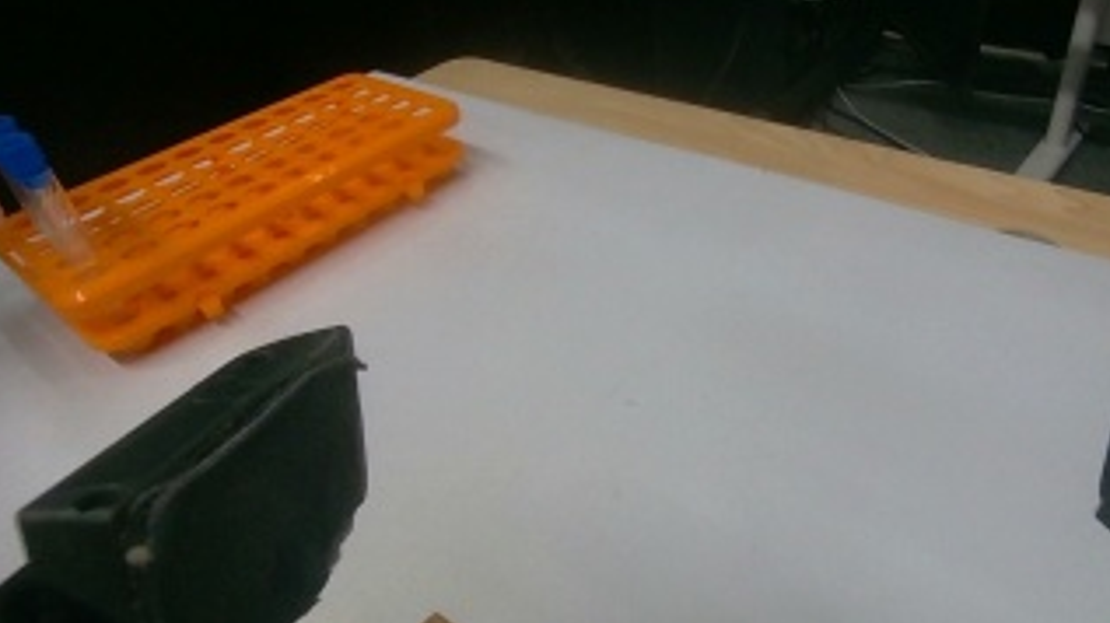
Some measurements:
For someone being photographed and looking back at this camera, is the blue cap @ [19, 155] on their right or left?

right

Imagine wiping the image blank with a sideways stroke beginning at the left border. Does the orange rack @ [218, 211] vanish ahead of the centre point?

yes

